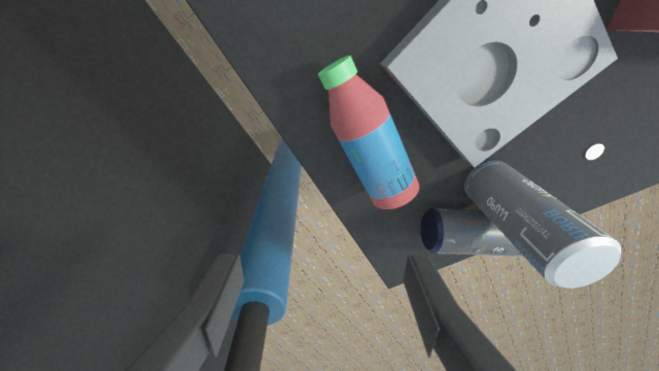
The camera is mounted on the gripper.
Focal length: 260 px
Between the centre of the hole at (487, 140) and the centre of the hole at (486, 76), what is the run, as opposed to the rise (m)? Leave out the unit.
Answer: 0.061
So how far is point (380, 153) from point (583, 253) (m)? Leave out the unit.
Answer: 0.161
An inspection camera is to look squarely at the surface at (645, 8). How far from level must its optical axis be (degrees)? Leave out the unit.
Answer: 0
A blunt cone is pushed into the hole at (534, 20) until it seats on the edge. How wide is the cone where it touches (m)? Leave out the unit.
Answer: 0.008
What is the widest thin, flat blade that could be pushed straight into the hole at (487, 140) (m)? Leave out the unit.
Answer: 0.024
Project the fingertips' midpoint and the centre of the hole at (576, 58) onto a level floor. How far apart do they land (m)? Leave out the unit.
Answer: 0.232
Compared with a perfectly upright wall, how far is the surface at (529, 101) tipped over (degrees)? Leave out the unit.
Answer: 90
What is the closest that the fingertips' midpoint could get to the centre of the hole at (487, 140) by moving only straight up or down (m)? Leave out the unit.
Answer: 0.164
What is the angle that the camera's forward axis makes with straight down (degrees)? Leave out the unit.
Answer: 31
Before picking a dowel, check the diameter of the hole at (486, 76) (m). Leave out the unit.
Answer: 0.052
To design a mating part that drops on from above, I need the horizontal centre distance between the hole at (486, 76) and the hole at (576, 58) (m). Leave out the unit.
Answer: 0.075
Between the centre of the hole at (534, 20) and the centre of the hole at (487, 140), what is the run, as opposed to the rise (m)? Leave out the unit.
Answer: 0.098
